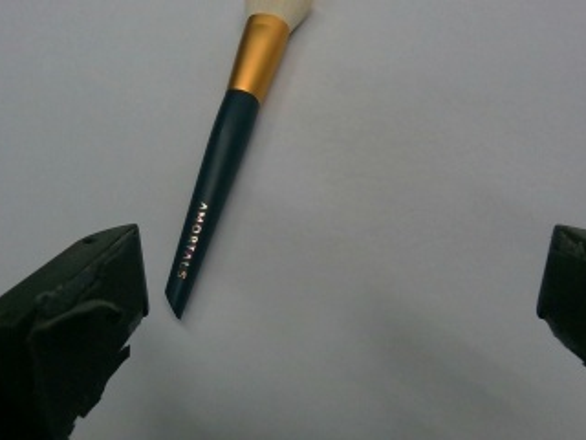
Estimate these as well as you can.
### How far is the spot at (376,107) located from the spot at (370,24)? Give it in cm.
Approximately 5.2 cm.

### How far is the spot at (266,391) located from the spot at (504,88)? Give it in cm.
Approximately 16.6 cm.

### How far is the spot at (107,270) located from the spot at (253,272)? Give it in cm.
Approximately 9.2 cm.

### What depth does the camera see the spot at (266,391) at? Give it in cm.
Approximately 14.8 cm.

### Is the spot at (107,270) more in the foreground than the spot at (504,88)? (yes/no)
Yes.

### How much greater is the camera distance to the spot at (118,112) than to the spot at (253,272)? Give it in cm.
Approximately 4.0 cm.

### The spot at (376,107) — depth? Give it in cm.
Approximately 18.5 cm.

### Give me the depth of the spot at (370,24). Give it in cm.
Approximately 20.4 cm.

